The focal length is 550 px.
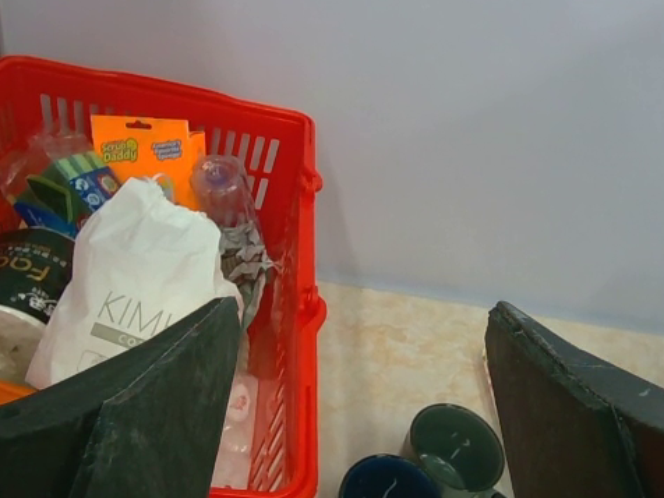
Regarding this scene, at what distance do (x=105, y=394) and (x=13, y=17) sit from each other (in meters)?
0.613

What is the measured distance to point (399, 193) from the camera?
2.275ft

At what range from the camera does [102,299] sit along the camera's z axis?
0.362 m

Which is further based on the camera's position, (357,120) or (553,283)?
(553,283)

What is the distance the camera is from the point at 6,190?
20.71 inches

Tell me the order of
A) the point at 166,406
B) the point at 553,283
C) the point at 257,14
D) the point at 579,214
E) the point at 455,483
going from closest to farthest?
the point at 166,406
the point at 455,483
the point at 257,14
the point at 579,214
the point at 553,283

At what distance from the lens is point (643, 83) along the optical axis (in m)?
0.602

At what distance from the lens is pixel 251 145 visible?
607 millimetres

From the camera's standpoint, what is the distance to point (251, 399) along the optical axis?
1.423ft

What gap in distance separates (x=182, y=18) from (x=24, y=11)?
0.157m

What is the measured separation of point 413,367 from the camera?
26.44 inches

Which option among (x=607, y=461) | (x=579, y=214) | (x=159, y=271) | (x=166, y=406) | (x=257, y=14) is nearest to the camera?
(x=607, y=461)

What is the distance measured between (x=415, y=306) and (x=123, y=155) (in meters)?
0.424

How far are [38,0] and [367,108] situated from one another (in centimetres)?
35.3

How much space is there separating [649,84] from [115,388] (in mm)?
684

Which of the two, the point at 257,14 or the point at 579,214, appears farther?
the point at 579,214

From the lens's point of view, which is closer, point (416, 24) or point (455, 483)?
point (455, 483)

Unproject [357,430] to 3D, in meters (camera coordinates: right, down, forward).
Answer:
(0.028, 0.194, 0.583)

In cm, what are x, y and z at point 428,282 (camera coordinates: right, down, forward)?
(14.1, 4.8, 78.4)

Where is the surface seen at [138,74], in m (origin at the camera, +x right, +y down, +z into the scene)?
(-0.206, -0.187, 0.588)

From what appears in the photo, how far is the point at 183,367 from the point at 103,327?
27.6 cm

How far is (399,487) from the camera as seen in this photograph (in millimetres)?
473

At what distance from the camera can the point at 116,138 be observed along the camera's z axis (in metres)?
0.548
